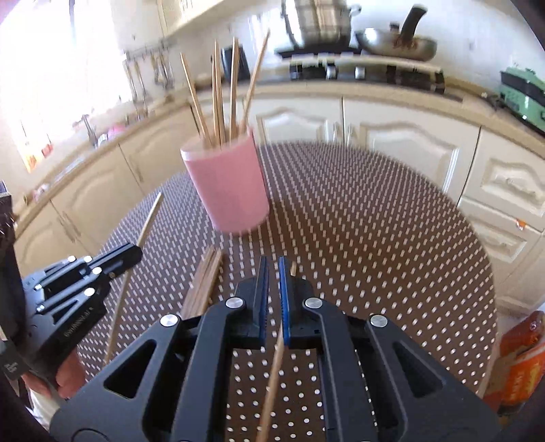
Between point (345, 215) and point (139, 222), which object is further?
point (139, 222)

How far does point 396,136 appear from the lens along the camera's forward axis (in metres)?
0.491

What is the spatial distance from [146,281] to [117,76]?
1.635 m

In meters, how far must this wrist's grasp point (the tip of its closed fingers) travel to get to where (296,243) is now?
0.104

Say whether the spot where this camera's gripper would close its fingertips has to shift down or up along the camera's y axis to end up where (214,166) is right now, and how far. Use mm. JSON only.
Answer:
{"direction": "up", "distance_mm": 79}

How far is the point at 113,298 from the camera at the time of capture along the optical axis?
0.655 feet

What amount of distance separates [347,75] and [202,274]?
2.356 feet

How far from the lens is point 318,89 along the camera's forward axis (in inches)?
21.36

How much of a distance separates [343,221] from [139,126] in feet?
3.245

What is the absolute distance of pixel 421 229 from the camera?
0.205 metres

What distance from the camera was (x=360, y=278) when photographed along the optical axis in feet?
0.595

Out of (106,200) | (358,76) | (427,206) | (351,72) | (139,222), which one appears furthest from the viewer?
(106,200)

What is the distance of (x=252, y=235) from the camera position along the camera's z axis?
0.827 ft

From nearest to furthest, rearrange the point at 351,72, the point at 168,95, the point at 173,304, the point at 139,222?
the point at 173,304 → the point at 139,222 → the point at 351,72 → the point at 168,95

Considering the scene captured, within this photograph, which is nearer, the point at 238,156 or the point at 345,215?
the point at 238,156

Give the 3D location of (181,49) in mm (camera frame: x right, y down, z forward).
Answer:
(-742, -1277, 1183)

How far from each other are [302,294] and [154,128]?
1067 mm

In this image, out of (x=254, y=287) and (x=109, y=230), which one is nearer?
(x=254, y=287)

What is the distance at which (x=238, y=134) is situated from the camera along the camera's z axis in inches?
9.11

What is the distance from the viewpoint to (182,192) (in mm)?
362

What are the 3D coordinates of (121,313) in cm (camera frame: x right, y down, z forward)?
(-18.7, 12.8, 18.2)

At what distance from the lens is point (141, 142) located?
82.4 centimetres

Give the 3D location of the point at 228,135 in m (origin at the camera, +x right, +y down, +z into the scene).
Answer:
(-0.055, -0.090, 0.241)

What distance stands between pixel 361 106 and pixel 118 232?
653 millimetres

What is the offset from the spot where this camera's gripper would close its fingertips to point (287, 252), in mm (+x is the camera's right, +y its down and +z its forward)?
(13, 9, 94)

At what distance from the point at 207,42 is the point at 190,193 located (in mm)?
1641

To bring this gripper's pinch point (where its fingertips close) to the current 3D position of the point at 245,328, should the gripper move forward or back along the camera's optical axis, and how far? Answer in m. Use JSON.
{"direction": "back", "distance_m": 0.060}
